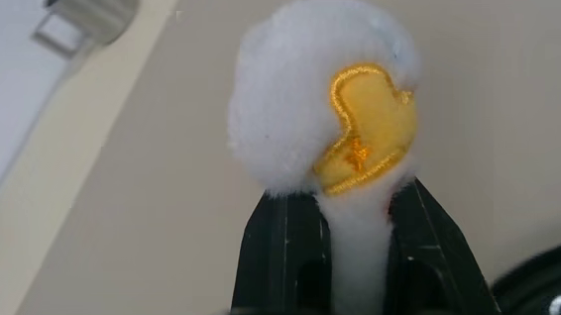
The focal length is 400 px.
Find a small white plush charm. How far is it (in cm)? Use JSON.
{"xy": [321, 111], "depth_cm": 6.8}
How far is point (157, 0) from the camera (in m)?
0.454
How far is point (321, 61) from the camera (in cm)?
7.0
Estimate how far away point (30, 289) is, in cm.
33.8
